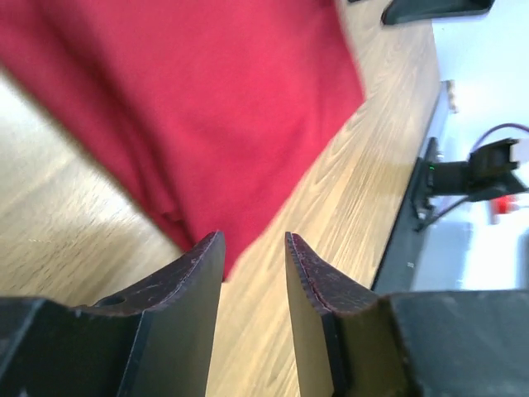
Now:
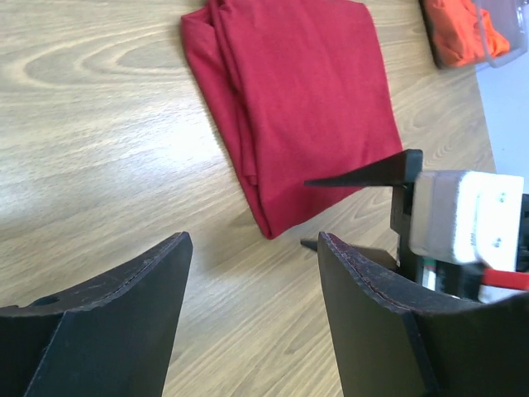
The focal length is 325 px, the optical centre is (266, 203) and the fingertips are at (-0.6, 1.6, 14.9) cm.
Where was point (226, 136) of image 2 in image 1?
[107, 162]
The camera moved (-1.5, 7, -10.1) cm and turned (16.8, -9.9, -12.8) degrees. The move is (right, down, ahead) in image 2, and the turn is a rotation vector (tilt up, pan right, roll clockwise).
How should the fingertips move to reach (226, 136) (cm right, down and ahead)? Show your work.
In image 1: (107, 162)
Lens distortion: small
With the camera's turn undone = (107, 162) rotated by (-16.8, 9.9, 12.8) degrees = (174, 231)
Parallax in y = 231 - 136 = 95 px
Pixels from centre = 231 - 203 = 28 px
Depth = (focal length * move down - pixels from centre * move ahead) / parallax = (325 * 7 - 28 * (-10.1)) / 95 = (2275 - (-282.8)) / 95 = 2557.8 / 95 = 26.9 cm
Right of the camera = (x - centre x) * depth / focal length = (226 - 266) * 26.9 / 325 = -3.3 cm
Down from the camera = (y - centre y) * depth / focal length = (136 - 203) * 26.9 / 325 = -5.5 cm
Offset = (right, down, depth) - fingertips = (-3.3, -5.5, 26.9) - (-0.6, 1.6, 14.9) = (-2.7, -7.1, 12.0) cm
Would the fingertips close on that exact spot? no
